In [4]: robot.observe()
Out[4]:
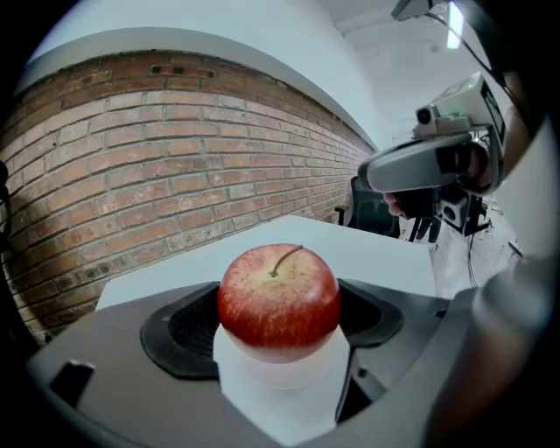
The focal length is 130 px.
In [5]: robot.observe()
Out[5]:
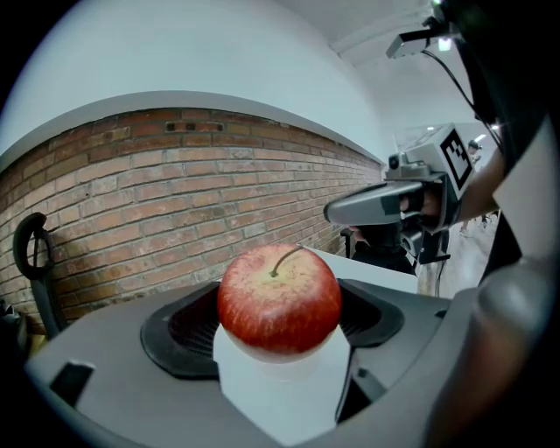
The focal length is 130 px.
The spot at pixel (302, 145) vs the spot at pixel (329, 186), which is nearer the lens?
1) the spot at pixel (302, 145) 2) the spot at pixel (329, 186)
1
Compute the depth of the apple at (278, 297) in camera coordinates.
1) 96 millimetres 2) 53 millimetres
2
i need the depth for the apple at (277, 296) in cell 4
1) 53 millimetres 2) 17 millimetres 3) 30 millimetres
1
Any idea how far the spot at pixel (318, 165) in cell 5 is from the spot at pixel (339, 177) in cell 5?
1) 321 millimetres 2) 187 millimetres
1
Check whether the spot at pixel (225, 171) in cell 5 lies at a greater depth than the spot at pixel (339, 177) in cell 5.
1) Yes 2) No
2
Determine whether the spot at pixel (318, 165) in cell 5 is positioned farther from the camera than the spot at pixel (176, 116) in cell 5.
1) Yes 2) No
1
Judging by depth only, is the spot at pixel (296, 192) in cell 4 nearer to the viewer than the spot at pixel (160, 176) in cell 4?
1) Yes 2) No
2
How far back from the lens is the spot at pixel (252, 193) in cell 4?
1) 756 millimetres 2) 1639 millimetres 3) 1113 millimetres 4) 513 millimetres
4
